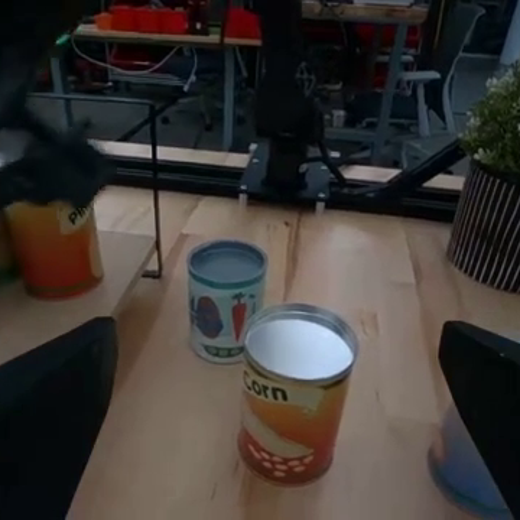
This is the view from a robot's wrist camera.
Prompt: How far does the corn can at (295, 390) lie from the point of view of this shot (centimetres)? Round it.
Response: I'd estimate 26 cm.

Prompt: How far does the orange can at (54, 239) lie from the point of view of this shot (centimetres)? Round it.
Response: I'd estimate 36 cm.

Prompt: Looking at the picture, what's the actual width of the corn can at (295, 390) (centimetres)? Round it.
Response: Around 6 cm across.

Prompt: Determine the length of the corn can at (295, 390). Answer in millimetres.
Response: Looks like 116 mm.

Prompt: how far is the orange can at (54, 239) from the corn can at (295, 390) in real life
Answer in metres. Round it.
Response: They're about 0.22 m apart.

